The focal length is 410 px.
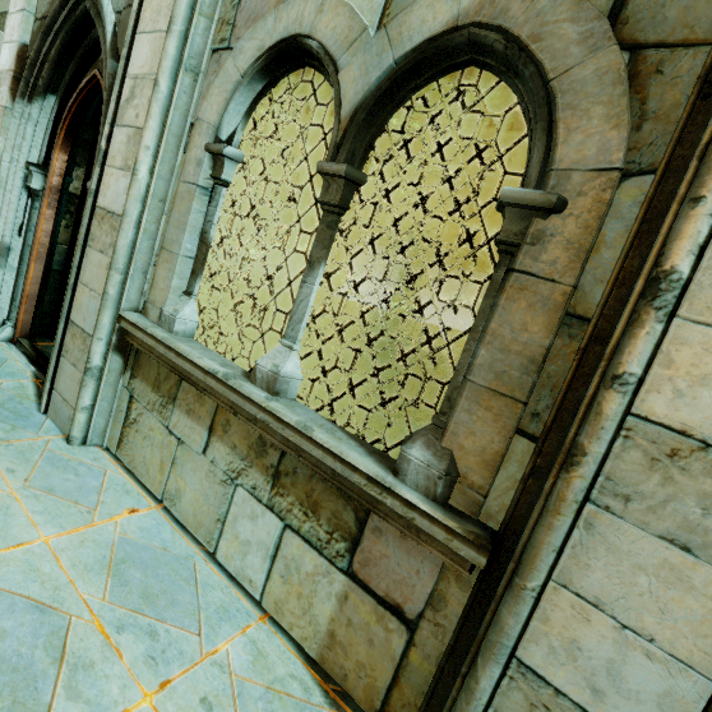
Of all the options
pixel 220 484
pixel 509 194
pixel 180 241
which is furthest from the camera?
pixel 180 241

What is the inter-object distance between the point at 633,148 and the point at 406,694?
2.21 metres

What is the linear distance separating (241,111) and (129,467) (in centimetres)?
244

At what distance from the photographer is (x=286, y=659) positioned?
193cm

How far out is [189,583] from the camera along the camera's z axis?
7.02 ft

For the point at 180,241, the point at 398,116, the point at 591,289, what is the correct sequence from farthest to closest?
the point at 180,241, the point at 398,116, the point at 591,289

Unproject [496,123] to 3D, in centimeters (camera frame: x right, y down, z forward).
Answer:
(496, -821, 1431)

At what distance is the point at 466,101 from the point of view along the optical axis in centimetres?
1331

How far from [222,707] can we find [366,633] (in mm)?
626

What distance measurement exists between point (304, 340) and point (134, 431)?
1.52m

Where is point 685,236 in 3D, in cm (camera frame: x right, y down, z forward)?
(89, -32, 111)

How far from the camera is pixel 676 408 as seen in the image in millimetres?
1131

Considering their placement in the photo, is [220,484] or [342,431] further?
[220,484]

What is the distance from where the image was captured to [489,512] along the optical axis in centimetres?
154

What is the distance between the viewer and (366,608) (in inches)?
70.7

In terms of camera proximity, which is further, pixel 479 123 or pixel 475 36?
pixel 479 123

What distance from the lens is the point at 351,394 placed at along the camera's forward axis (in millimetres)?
7415

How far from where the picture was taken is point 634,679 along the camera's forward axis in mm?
1161

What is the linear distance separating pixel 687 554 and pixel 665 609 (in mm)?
167

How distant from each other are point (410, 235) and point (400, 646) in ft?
49.9

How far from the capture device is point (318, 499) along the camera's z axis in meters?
1.96

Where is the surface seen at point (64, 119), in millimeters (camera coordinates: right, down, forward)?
(-2729, -2214, 3771)
